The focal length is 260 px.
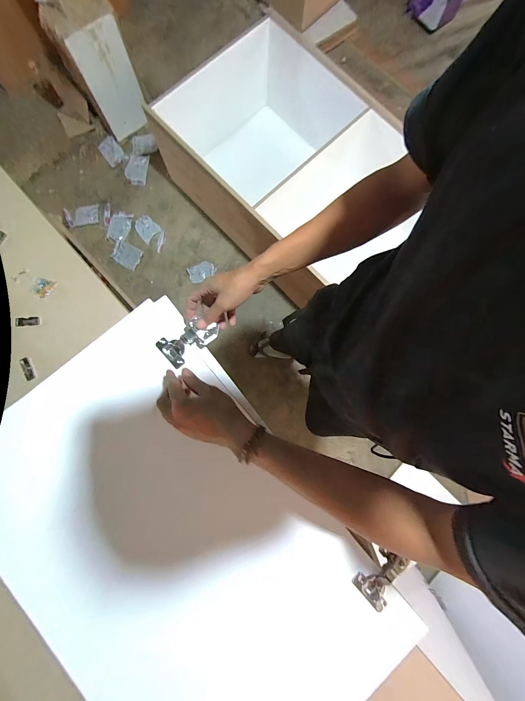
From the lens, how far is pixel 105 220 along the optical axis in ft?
5.361

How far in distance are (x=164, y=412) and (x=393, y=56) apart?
278.6 cm

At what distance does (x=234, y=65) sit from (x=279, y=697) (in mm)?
2174

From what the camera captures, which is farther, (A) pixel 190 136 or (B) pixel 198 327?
(A) pixel 190 136

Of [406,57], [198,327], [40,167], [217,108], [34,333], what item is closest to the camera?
[198,327]

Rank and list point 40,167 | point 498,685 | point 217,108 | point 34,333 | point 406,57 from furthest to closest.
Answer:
point 406,57
point 40,167
point 217,108
point 498,685
point 34,333

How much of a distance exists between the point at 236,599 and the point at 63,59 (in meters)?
2.660

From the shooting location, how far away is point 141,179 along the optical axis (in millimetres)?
1670

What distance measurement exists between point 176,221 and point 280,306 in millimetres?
845

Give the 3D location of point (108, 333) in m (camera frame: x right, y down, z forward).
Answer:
(-0.280, -0.031, 0.482)

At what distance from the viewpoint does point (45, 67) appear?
5.192ft

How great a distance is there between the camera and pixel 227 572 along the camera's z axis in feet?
2.003

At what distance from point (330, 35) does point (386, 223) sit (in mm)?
2378

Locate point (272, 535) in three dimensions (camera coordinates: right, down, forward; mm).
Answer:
(23, 429, 614)

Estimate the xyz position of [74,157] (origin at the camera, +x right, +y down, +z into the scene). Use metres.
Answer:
(-1.180, -1.207, 1.660)

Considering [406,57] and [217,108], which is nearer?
[217,108]

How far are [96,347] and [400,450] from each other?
543 millimetres

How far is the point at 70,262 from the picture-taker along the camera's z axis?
527mm

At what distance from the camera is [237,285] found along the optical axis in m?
0.411

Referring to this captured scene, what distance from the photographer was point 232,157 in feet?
5.621

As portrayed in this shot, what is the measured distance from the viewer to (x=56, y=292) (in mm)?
527

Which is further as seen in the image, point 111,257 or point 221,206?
point 111,257

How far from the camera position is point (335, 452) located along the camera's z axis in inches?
56.88
